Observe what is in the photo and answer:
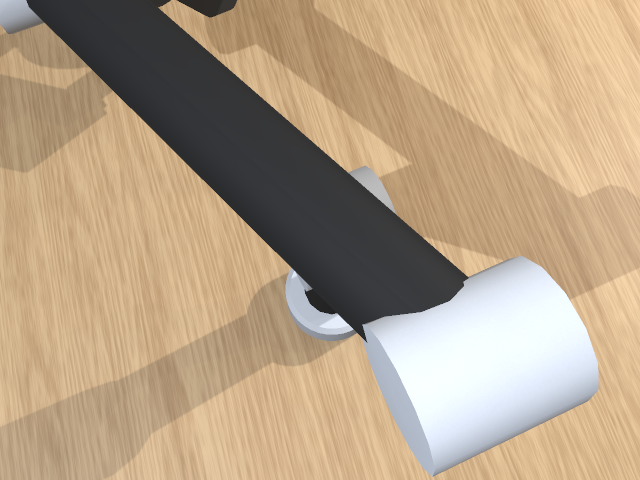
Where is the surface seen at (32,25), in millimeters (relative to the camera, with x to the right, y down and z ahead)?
(-153, -114, 345)

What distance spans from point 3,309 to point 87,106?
0.203m

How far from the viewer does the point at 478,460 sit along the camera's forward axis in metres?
0.511

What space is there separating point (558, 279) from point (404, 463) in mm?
205

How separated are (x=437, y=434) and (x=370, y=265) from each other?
0.061 meters

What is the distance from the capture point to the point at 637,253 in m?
0.568

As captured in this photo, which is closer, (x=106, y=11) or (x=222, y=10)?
(x=106, y=11)

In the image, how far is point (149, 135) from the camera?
60.6 cm

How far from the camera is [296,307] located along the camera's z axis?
51.6cm

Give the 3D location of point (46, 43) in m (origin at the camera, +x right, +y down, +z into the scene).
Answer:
(-0.270, -0.194, 0.640)

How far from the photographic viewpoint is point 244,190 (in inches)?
10.06

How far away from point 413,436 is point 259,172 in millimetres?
113

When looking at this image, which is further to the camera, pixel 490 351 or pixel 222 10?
pixel 222 10

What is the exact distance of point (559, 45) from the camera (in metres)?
0.640

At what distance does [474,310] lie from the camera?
0.704ft

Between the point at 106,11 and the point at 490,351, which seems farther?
the point at 106,11

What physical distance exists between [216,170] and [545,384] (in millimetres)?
147

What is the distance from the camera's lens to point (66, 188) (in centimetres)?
58.8

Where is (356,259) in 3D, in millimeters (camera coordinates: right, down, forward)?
(13, 7, 232)

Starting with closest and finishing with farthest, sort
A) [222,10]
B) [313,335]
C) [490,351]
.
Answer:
[490,351]
[222,10]
[313,335]

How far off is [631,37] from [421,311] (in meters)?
0.552

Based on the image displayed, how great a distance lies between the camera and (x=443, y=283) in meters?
0.226

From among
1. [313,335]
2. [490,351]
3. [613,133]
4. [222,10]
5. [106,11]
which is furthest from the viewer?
[613,133]
